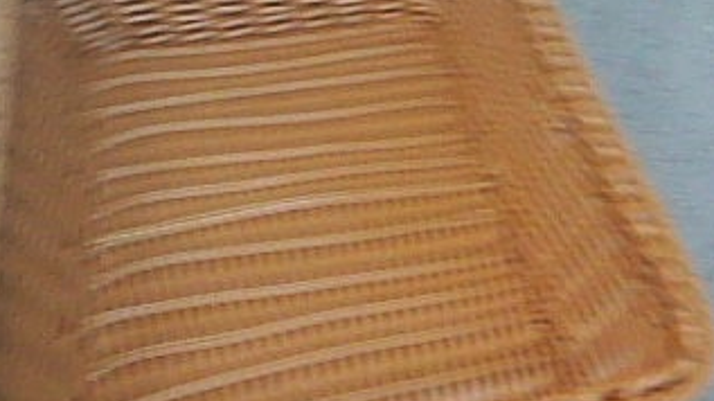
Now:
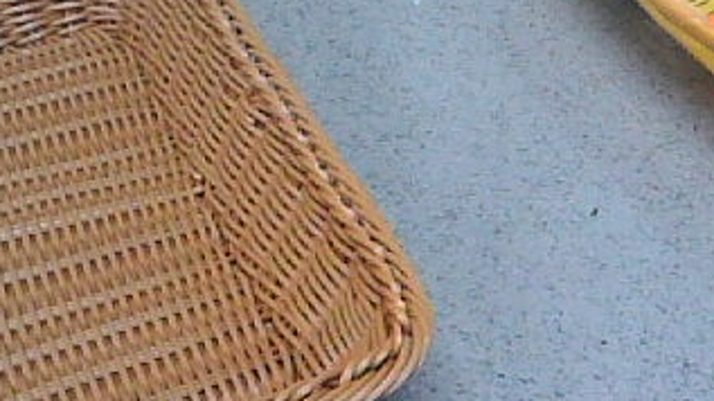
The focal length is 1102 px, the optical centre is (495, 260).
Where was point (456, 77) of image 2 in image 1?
out of view
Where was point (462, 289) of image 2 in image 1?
out of view
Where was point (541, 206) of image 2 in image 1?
out of view
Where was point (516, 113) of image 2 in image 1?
out of view
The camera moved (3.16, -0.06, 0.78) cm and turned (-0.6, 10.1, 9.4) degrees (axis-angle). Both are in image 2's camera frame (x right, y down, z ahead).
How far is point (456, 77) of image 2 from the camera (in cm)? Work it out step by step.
Match in image 1: out of view, so can't triangulate
Depth by eye ≈ 56.3 cm
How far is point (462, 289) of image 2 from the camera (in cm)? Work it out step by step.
Match in image 1: out of view, so can't triangulate
Depth by eye ≈ 45.6 cm
